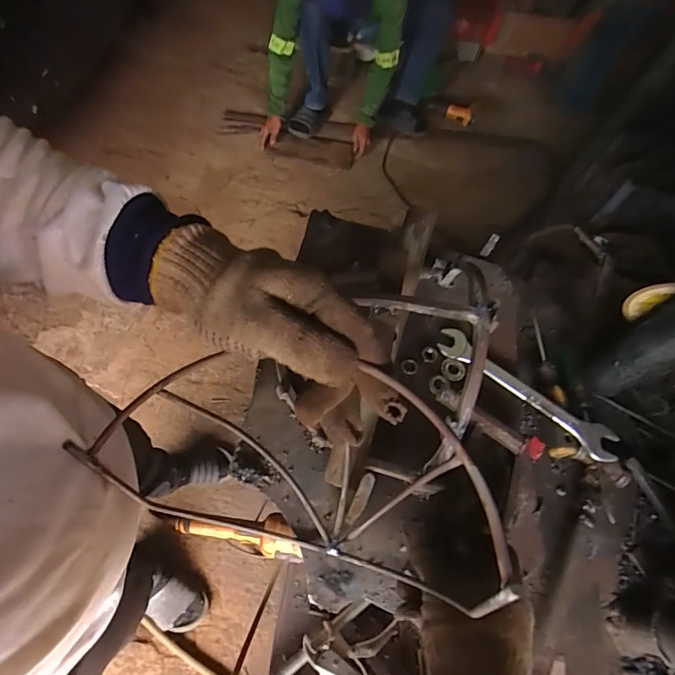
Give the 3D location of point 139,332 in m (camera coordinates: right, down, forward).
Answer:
(-0.619, -0.016, 1.351)

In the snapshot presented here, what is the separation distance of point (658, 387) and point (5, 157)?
0.690 m

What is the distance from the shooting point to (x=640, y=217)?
62.38 inches

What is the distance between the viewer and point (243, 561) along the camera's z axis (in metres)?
1.093

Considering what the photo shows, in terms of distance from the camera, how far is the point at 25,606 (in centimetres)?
22.8

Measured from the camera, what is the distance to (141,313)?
1.374 meters

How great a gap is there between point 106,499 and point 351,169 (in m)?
1.709

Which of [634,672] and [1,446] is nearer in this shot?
[1,446]

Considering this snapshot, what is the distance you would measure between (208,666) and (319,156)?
1666 mm

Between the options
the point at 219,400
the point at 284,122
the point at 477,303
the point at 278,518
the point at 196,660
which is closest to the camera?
the point at 477,303

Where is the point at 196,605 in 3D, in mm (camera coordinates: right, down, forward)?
(-335, 635, 1024)

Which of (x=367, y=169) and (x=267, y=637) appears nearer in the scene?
(x=267, y=637)

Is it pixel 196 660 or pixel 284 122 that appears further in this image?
pixel 284 122

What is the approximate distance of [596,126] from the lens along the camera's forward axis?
1527 mm

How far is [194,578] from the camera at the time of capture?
106.1 centimetres

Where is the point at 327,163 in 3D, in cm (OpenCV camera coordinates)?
(-4.2, -69.3, 172.1)

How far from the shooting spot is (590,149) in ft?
5.222

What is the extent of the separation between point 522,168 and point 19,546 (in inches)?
76.50

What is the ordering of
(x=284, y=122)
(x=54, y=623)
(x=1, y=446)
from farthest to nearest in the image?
1. (x=284, y=122)
2. (x=54, y=623)
3. (x=1, y=446)

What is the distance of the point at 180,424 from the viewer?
1239 millimetres

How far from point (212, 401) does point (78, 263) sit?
105.8 centimetres

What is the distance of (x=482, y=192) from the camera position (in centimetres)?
179.5

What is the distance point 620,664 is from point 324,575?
29.2 centimetres
